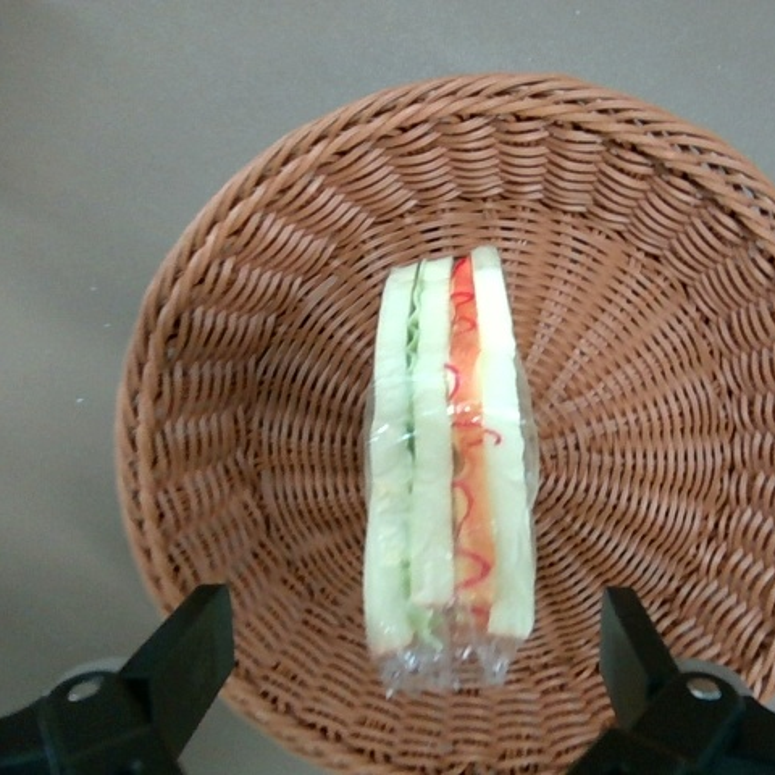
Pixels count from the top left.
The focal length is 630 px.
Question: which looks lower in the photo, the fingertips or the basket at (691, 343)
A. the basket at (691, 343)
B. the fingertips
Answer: B

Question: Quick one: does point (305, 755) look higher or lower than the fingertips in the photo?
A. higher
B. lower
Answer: B

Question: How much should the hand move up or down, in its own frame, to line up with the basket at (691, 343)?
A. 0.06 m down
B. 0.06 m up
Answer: B

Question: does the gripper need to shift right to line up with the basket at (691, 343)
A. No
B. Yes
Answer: B

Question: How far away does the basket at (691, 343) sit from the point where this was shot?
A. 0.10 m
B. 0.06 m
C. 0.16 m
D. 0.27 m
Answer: D

